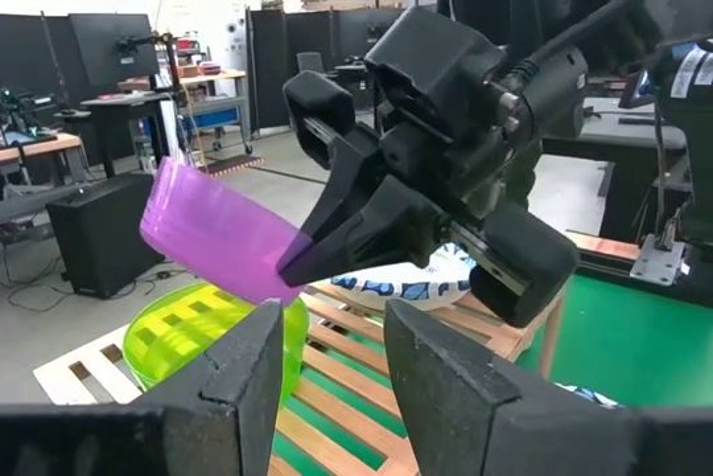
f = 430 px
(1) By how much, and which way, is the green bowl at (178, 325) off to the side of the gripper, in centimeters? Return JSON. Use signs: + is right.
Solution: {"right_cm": -11.0}
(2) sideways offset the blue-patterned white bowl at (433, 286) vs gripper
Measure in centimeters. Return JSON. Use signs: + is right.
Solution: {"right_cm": 8.9}
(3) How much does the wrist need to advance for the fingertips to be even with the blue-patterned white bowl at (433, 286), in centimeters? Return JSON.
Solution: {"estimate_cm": 18.2}
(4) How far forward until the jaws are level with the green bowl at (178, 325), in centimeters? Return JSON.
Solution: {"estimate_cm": 21.9}
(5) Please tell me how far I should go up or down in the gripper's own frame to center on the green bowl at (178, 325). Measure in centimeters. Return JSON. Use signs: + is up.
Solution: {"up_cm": -13.4}
